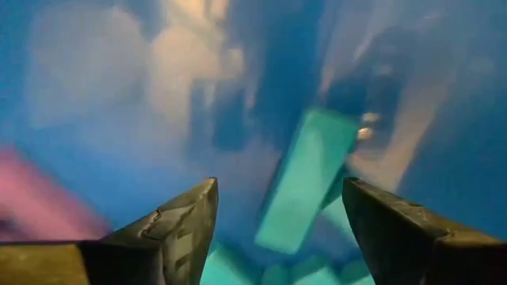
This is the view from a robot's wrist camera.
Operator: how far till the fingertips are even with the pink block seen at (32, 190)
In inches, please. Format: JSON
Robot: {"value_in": 1.8}
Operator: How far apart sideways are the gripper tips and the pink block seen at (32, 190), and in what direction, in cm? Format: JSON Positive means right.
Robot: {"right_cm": -15.5}
